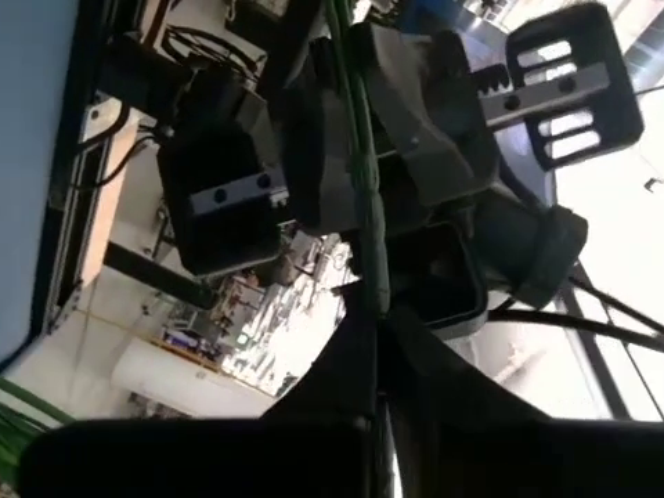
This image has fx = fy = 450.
Which lies at the greater depth: the surface at (468, 104) or the surface at (526, 219)?

The surface at (526, 219)

Is the gap between the camera and the surface at (468, 271) smaller than 30 centimetres?

Yes

Depth of the surface at (544, 36) from the viewer (centimetres)? A rough figure will do. Write numbers in words.

Eighteen centimetres

Which is at less depth: the surface at (440, 158) or the surface at (25, 129)?

The surface at (440, 158)

Could you estimate how far the surface at (82, 241) is from the camera (centimetres)? A rough figure will do. Write numbers in words.

Fifty-five centimetres

I'm wondering how far the surface at (82, 241) is from the surface at (440, 158). Report lengths in centimetres. A rough figure will do. Write numbers in words.

Fifty-two centimetres

The surface at (526, 219) is how far from the surface at (468, 104) (centimetres)? A rough figure will do. Write numbers in words.

Eleven centimetres

Measure the straight-line distance from the surface at (468, 271) to the surface at (544, 36). Report lengths in centimetres. A rough figure will do. Write numbers in words.

Eleven centimetres

